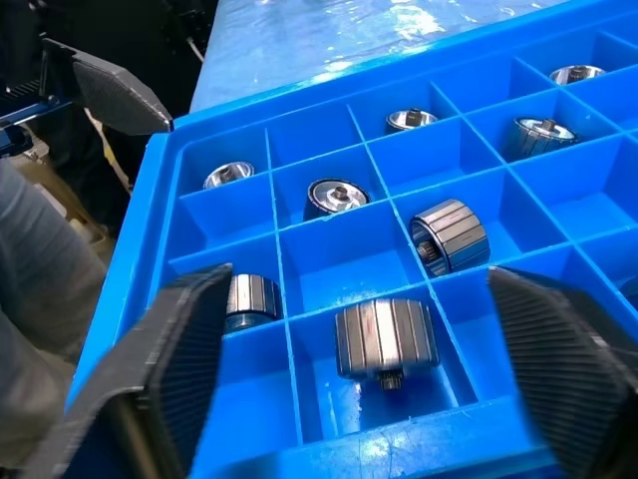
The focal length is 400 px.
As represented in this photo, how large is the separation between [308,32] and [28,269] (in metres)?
0.529

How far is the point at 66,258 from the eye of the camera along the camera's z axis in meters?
0.628

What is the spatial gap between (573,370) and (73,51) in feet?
0.660

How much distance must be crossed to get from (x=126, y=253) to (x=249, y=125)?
11.1 cm

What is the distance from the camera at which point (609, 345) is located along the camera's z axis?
0.064 m

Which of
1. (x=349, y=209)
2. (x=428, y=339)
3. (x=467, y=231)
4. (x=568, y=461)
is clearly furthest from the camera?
(x=349, y=209)

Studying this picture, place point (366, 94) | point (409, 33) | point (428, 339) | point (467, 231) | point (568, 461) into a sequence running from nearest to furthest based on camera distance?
point (568, 461), point (428, 339), point (467, 231), point (366, 94), point (409, 33)

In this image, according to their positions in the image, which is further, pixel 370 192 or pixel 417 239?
pixel 370 192

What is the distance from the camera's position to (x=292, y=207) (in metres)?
0.221

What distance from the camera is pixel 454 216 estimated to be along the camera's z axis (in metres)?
0.166

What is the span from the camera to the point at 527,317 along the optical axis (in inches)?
3.28

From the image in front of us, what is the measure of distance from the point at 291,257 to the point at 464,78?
15.6 cm

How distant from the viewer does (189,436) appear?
6.9cm

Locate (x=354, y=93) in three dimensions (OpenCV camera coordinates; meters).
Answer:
(0.025, -0.089, 0.234)

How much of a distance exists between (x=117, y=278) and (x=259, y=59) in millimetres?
393

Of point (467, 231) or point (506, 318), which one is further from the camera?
point (467, 231)

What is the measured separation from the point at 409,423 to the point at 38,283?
687mm

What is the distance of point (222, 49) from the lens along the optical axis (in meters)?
0.534

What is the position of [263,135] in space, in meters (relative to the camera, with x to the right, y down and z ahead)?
(-0.031, -0.066, 0.241)

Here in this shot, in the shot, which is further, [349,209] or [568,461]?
[349,209]

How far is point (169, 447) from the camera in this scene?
6.3 cm

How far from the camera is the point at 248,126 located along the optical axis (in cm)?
23.6

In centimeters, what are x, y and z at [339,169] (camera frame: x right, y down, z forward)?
(1.4, -3.9, 21.1)
